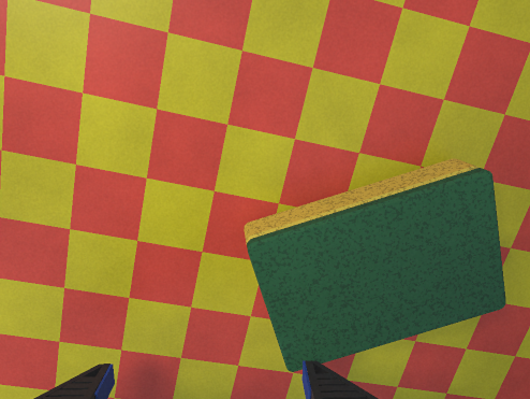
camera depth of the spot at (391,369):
7.8in
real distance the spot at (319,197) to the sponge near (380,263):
1.4in
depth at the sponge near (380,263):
6.1in
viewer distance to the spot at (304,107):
6.3in
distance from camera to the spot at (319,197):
6.7in
